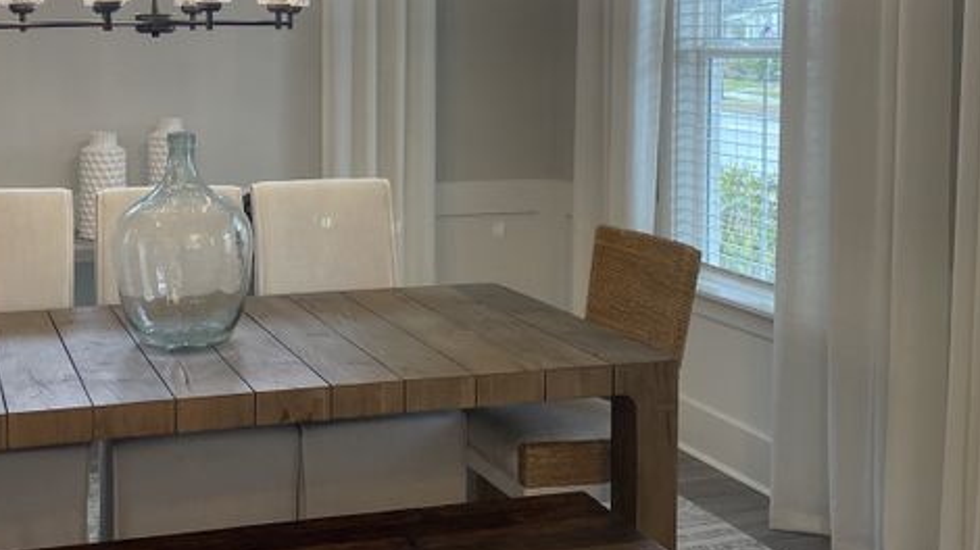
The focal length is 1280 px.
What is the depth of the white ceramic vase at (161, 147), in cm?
484.0
